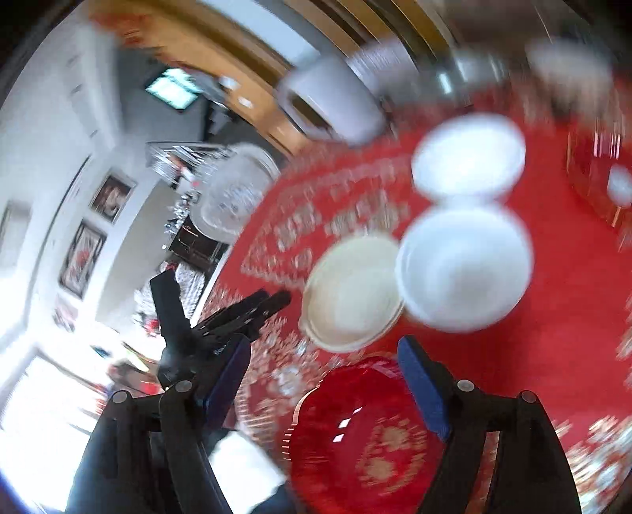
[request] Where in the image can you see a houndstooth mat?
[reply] no houndstooth mat in this image
[request] Can you see the red plate? (Y/N)
[reply] Y
